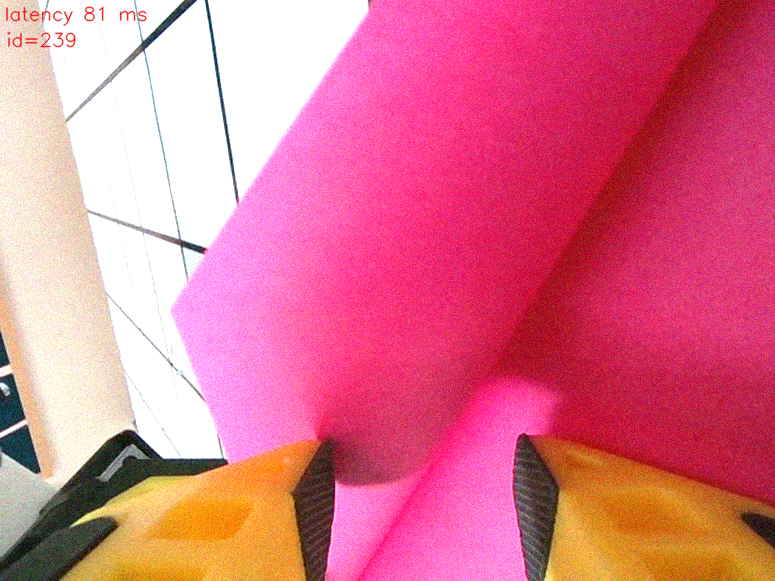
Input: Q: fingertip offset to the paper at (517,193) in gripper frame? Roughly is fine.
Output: 0.01 meters to the right, 0.05 meters up and 0.01 meters forward
